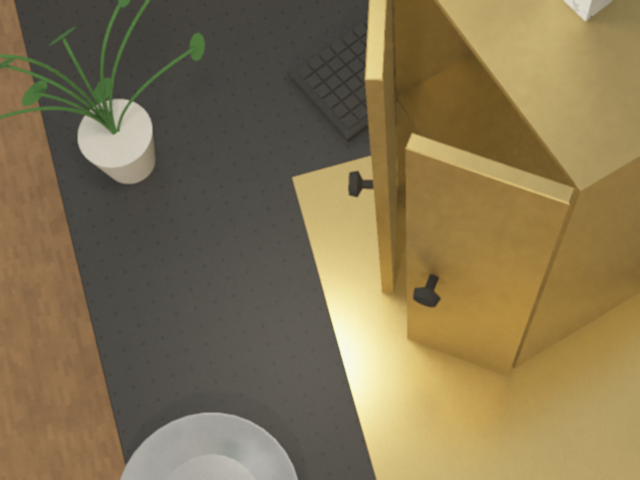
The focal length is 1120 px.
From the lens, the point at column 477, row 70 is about 1.2 m away.
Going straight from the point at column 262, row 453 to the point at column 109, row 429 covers 0.9 m.
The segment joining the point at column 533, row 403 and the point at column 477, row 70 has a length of 0.4 m.
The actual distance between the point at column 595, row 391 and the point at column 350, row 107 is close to 0.5 m.
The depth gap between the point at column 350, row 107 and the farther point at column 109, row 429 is 0.7 m.
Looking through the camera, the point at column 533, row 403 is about 1.3 m away.
